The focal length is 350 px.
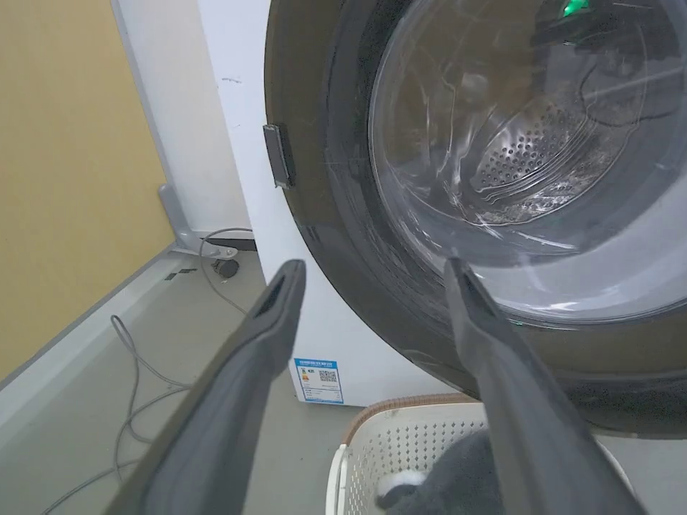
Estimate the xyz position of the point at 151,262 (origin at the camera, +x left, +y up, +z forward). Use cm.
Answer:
(52.0, -1.5, 100.7)

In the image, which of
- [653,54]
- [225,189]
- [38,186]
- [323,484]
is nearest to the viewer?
[653,54]

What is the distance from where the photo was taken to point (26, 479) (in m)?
0.60

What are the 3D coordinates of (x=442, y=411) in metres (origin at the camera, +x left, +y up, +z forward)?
(-0.130, -0.204, 0.453)

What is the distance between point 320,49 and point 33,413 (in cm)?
86.3

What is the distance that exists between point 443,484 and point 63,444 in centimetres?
66.0

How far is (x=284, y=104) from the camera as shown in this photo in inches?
12.47

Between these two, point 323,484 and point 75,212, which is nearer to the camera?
point 323,484

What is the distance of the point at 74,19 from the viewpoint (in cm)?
75.3

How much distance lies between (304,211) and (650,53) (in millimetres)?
358

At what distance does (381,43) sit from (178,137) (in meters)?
0.85

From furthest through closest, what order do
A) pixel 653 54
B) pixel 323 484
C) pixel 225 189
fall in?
pixel 225 189 → pixel 323 484 → pixel 653 54

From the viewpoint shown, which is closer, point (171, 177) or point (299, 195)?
point (299, 195)

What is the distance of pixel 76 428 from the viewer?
678 millimetres

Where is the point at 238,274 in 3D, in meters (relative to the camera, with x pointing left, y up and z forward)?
(0.297, -0.049, 1.038)

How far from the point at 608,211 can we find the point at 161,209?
1.04 meters

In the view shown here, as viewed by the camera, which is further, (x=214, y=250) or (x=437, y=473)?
(x=214, y=250)

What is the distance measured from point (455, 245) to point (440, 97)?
6.59 inches

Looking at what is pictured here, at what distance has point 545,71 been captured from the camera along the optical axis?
1.034 feet

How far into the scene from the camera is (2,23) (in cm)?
63.4

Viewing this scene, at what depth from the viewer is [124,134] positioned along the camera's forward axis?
89.5 cm

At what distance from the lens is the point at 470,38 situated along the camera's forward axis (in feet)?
1.00

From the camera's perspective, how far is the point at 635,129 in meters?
0.32
